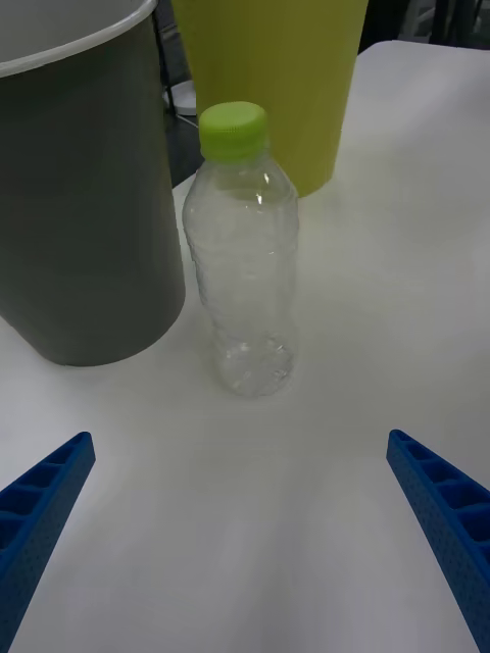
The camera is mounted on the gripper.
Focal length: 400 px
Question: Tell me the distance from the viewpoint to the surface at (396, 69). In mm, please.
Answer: Roughly 712 mm.

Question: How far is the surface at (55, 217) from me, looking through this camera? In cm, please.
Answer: It's roughly 23 cm from the lens.

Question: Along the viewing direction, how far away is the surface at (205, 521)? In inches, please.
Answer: 10 in or so.

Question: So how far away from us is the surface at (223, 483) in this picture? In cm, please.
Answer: 28 cm.

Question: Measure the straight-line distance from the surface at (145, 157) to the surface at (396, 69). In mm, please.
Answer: Best guess: 672 mm.

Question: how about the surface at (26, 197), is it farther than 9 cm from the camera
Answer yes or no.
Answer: Yes.

